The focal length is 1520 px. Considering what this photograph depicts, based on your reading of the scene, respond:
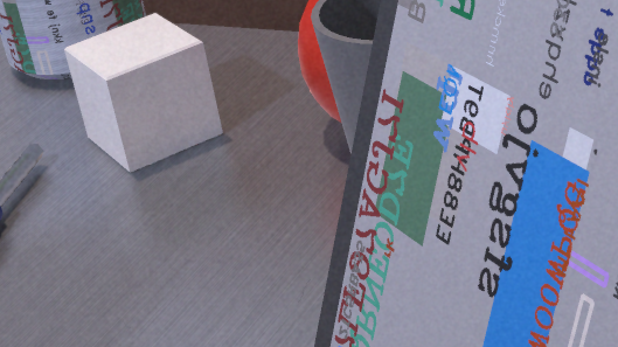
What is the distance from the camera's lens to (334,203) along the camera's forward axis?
640 mm

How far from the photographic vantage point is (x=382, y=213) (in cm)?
42.5

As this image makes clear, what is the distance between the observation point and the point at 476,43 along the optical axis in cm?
38.8

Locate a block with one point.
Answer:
[144, 91]

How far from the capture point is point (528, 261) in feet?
1.22

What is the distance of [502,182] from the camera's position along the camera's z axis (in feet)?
1.24

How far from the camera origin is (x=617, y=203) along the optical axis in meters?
0.34

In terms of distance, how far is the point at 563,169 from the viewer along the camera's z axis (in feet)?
1.18

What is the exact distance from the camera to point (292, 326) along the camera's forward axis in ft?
1.86
